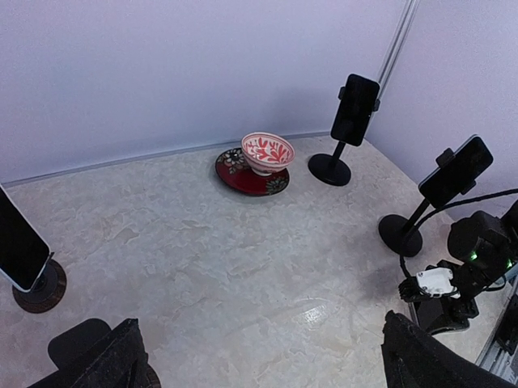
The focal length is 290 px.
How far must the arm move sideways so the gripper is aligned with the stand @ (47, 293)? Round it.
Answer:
Approximately 30 cm to the left.
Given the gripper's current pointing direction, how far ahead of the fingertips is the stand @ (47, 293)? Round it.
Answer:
The stand @ (47, 293) is 15 cm ahead.
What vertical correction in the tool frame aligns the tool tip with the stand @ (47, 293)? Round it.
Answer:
Move the gripper 17 cm down.
